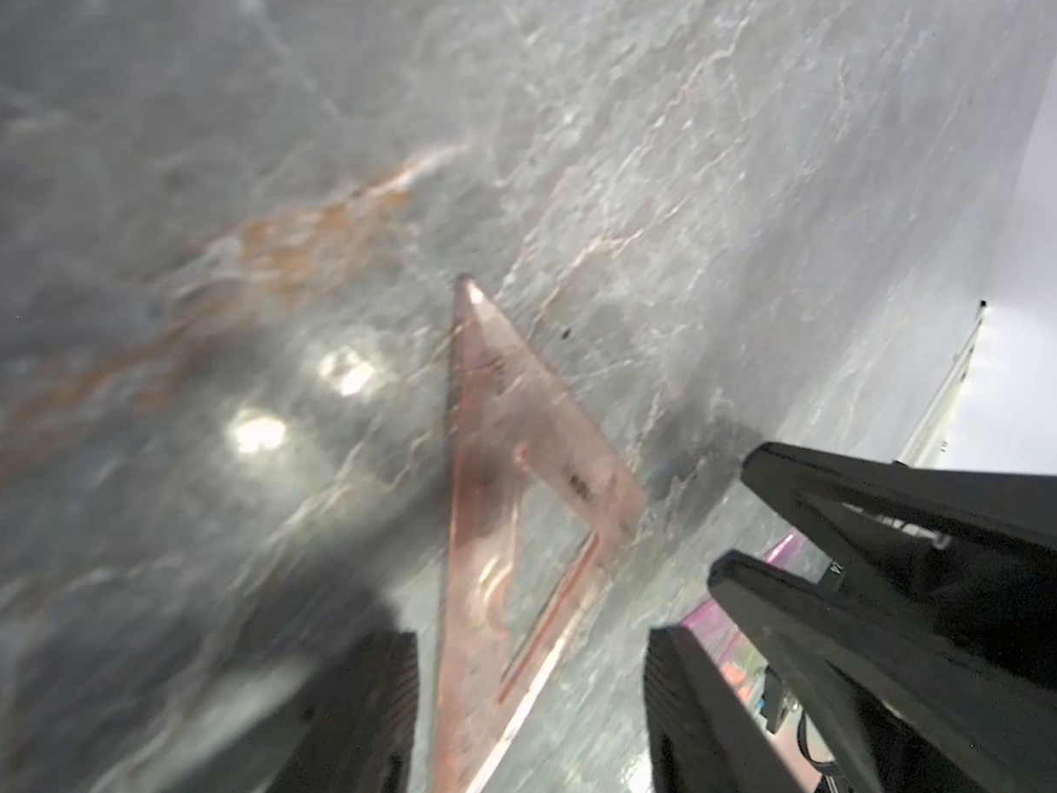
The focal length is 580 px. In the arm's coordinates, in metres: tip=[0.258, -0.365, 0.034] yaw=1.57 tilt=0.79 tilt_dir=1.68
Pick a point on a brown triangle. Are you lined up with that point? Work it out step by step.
Brown triangle: pixel (515, 463)
Going straight down, the gripper lands at: (462, 606)
Error right in the picture ≈ 0.013 m
Error up in the picture ≈ 0.023 m
Picture right, in the arm's axes = (cos(yaw), sin(yaw)) = (cos(1.57), sin(1.57)) = (0.001, 1.000)
Picture up, in the arm's axes = (-sin(yaw), cos(yaw)) = (-1.000, 0.001)
Move = error right * picture right + error up * picture up = 0.013 * (0.001, 1.000) + 0.023 * (-1.000, 0.001) = (-0.023, 0.013) m
Target = tip + move = (0.258, -0.365) + (-0.023, 0.013) = (0.235, -0.352) m
Length of the move = sqrt((-0.023)^2 + 0.013^2) = 0.026 m
Lined up (within 0.02 m)? 0.026 >= 0.02, so no
